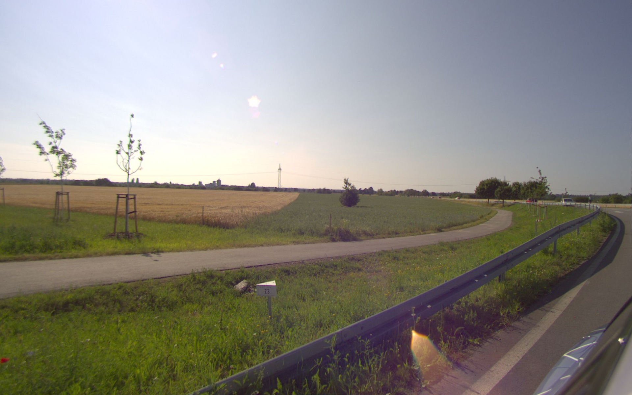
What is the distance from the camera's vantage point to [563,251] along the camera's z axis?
8.52 metres

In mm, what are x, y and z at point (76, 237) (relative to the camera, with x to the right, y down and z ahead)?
(-8817, 1558, 12229)

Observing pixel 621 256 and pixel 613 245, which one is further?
pixel 613 245

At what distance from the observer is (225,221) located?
1922 cm

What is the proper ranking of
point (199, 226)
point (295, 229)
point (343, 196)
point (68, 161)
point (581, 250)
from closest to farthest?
1. point (581, 250)
2. point (295, 229)
3. point (199, 226)
4. point (68, 161)
5. point (343, 196)

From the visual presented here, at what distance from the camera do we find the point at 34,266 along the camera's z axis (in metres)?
7.69

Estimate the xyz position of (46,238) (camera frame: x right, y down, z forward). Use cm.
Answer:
(-792, 129, 976)

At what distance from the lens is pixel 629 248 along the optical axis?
29.9 ft

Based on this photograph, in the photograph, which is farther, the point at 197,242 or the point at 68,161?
the point at 68,161

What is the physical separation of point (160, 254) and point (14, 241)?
13.2 ft

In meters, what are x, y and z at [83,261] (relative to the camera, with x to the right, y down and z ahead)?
(-5.86, 1.67, 8.38)

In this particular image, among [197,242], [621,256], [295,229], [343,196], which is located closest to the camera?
[621,256]

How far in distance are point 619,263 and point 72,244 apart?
14496mm

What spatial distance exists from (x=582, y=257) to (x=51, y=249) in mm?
14175

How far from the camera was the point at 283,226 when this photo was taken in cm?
1839

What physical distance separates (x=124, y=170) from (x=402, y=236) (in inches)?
609

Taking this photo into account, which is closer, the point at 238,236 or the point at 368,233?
the point at 238,236

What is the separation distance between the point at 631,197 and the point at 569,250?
79730 millimetres

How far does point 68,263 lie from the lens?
8.06 m

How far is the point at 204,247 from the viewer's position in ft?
37.8

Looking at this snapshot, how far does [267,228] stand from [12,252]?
1124cm

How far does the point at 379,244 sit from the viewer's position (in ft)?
49.4

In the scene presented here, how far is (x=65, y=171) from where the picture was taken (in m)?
20.1
